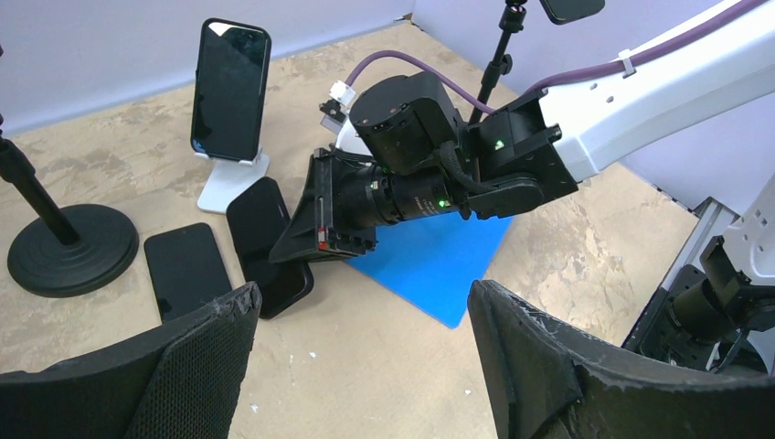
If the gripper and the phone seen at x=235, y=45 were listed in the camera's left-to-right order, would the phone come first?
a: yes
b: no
a
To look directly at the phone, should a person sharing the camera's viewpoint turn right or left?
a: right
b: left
b
